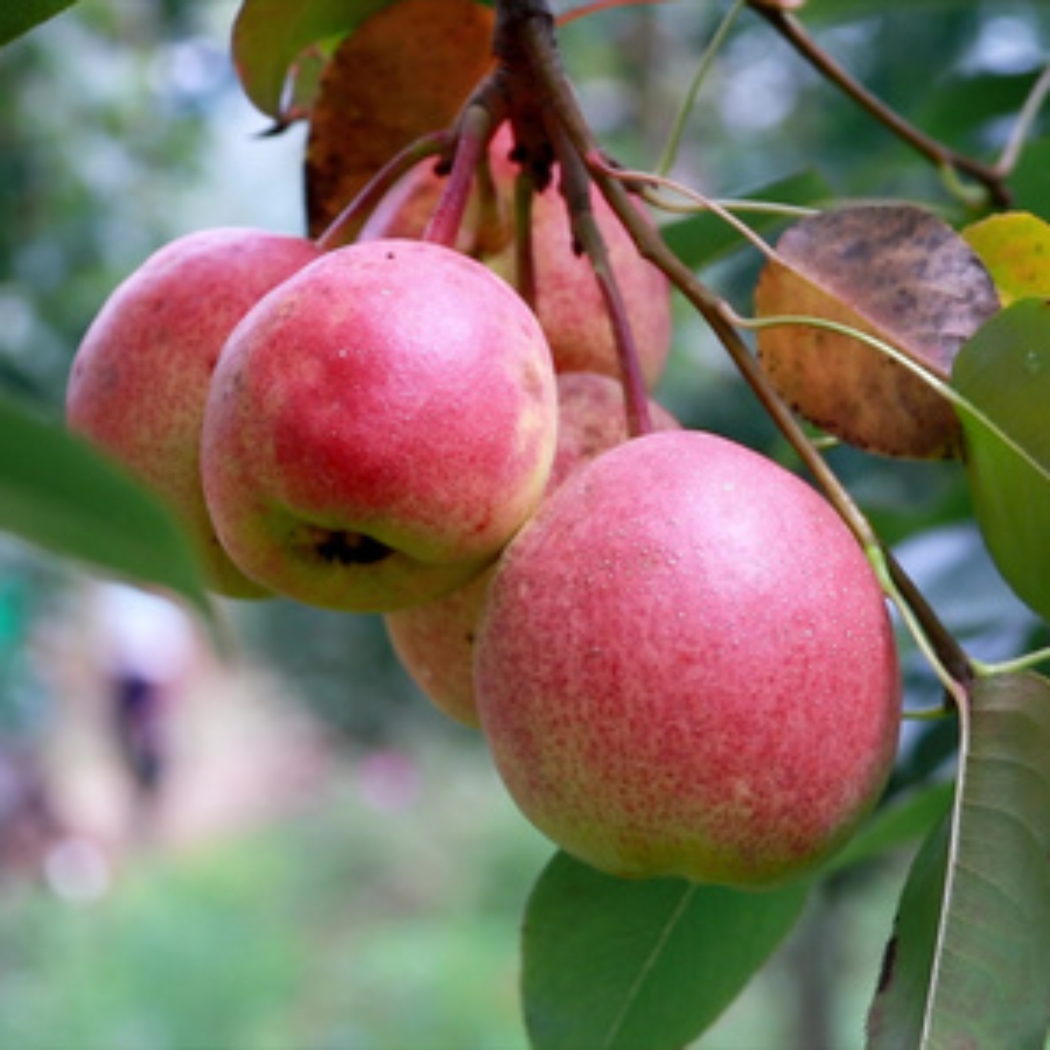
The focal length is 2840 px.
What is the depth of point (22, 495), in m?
0.344
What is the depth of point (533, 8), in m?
0.483
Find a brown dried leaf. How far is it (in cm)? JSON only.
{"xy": [880, 302], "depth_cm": 47.2}
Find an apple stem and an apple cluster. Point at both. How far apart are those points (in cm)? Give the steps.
Apple stem: at (603, 274), depth ≈ 47.4 cm
Apple cluster: at (516, 526), depth ≈ 46.3 cm
Difference across the image ≈ 4.5 cm
Depth difference = 47.4 - 46.3 = 1.1 cm
Straight-line distance = √(difference across the image² + depth difference²) = √(4.5² + 1.1²) = 4.6 cm
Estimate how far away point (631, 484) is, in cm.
44.8
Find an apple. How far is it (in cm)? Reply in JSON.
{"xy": [687, 666], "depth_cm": 43.5}
